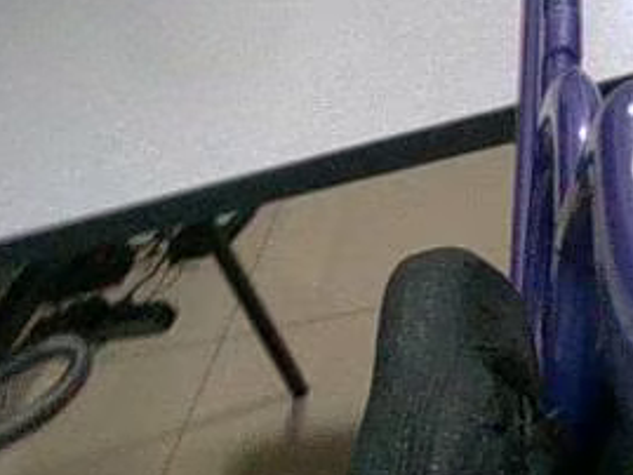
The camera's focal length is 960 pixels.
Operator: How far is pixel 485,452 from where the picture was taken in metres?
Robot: 0.064 m
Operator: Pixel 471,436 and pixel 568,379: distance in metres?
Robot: 0.016 m
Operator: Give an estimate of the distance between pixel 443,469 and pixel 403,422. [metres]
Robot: 0.006 m
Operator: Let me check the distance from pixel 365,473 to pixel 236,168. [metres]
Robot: 0.331 m
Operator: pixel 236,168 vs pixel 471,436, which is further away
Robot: pixel 236,168
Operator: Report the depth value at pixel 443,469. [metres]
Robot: 0.063 m
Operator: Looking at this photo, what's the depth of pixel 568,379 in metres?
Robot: 0.077 m
